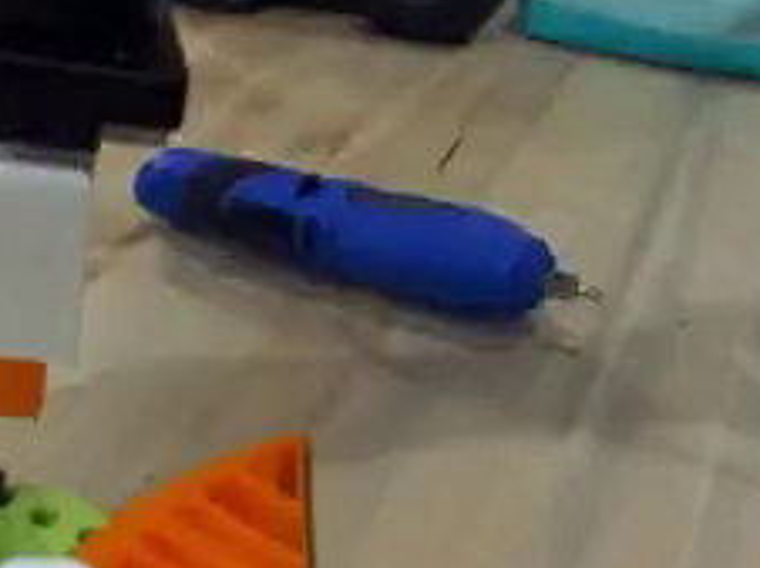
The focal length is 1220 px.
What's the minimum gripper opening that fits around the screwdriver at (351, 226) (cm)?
4.5cm
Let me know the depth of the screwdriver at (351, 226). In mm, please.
542mm
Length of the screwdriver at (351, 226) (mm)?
216mm
